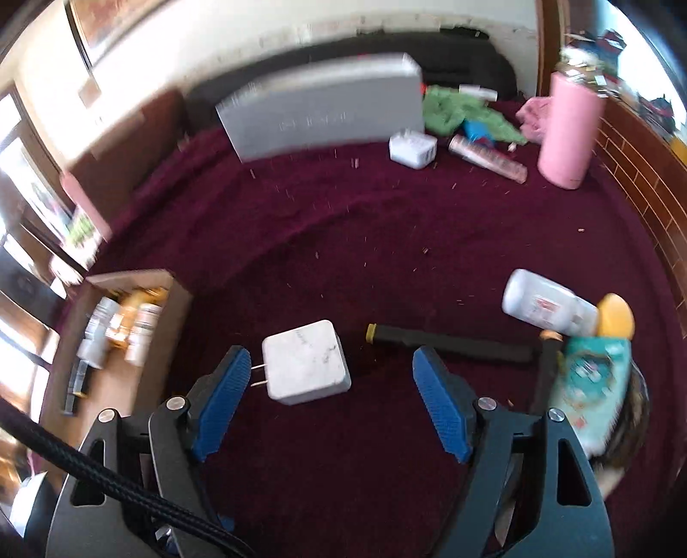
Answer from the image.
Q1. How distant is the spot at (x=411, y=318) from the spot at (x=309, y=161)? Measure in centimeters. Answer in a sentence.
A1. I get 25.3cm.

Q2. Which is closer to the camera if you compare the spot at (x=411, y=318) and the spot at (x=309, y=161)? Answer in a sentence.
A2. The spot at (x=411, y=318) is nearer.

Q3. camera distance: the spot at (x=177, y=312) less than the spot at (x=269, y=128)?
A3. yes

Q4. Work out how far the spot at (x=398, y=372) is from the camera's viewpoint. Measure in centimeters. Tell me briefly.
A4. About 16.4cm from the camera.

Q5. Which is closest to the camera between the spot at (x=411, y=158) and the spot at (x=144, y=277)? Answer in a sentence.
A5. It's the spot at (x=144, y=277).

